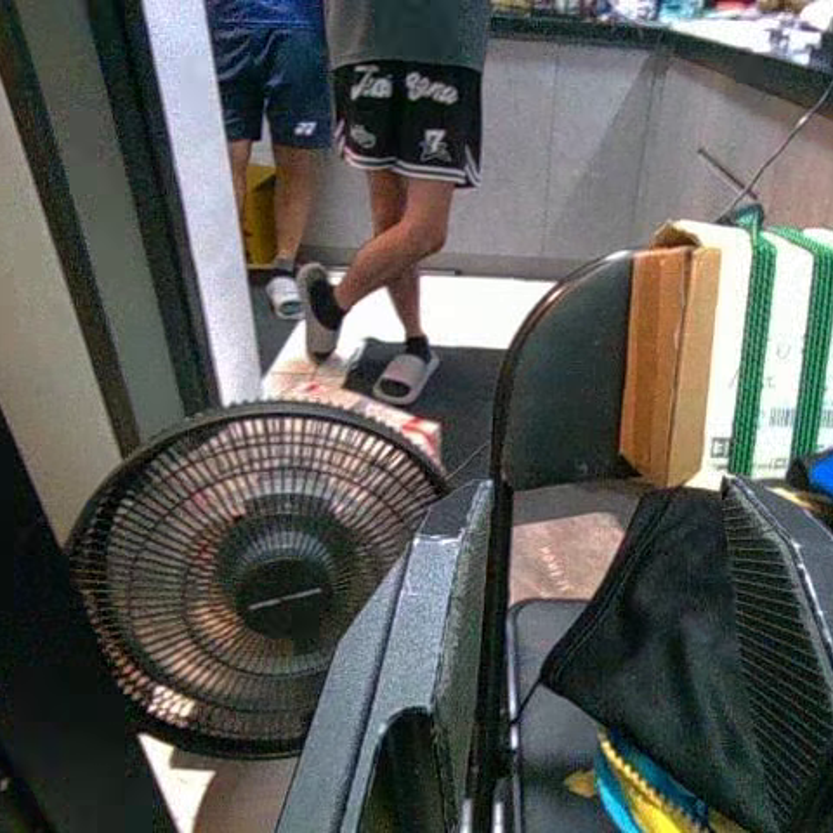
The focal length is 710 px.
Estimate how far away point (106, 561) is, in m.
0.553
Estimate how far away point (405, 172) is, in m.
1.304
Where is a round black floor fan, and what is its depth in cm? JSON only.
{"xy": [245, 573], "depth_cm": 59.5}
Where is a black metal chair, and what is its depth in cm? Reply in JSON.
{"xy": [556, 373], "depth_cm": 50.3}
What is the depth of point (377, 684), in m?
0.071
